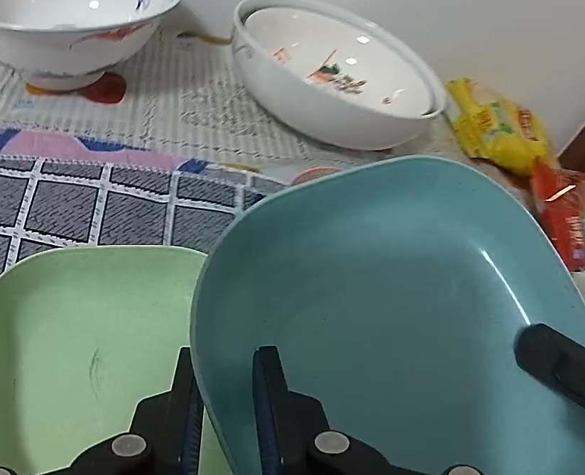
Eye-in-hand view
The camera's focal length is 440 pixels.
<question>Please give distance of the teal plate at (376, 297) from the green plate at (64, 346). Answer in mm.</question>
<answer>Looks like 146 mm.</answer>
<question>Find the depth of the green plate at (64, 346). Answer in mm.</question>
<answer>That's 185 mm.</answer>
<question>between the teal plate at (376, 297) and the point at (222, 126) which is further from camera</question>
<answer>The point at (222, 126) is the farther one.</answer>
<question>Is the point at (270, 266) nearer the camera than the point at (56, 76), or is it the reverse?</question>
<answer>Pretty sure it's the point at (270, 266).</answer>
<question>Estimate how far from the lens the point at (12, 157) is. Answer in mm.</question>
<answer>About 220 mm.</answer>
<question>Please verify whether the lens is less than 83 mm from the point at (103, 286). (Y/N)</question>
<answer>N</answer>
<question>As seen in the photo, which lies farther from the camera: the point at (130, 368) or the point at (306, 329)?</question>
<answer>The point at (130, 368) is further away.</answer>
